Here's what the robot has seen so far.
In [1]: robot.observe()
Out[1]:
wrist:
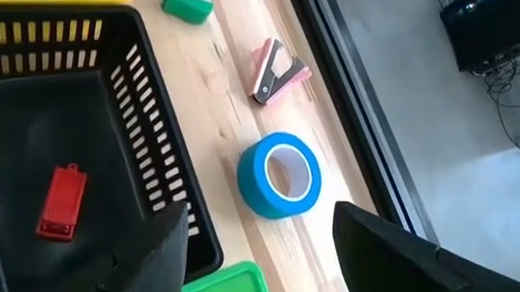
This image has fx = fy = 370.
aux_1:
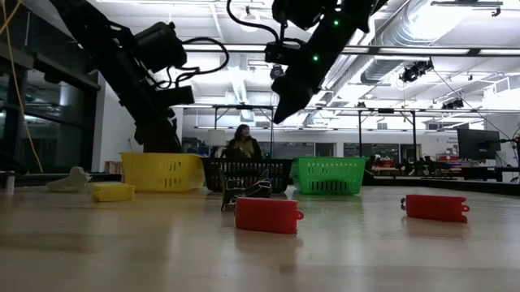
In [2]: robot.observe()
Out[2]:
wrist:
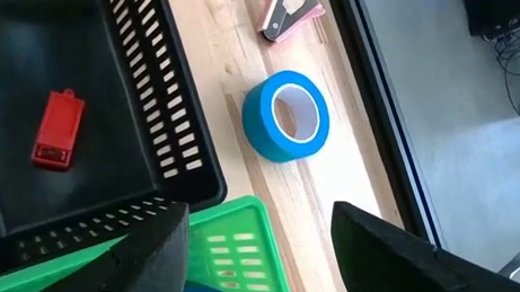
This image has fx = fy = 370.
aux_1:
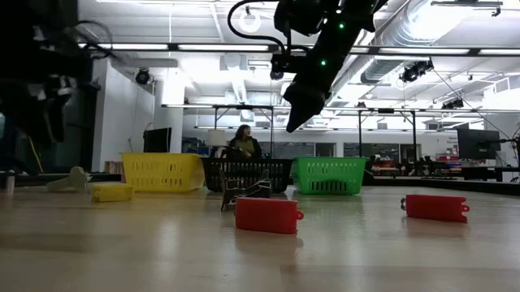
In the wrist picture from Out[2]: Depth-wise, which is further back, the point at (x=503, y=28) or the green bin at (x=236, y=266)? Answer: The more distant is the point at (x=503, y=28).
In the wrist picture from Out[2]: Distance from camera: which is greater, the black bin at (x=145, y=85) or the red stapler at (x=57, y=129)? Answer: The black bin lies farther out.
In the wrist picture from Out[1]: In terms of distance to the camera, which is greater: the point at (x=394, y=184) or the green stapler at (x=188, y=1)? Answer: That would be the point at (x=394, y=184).
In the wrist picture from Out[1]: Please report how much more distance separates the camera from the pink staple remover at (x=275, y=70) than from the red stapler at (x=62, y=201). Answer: Looks like 0.128 m.
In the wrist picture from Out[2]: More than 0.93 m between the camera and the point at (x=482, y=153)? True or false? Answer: True
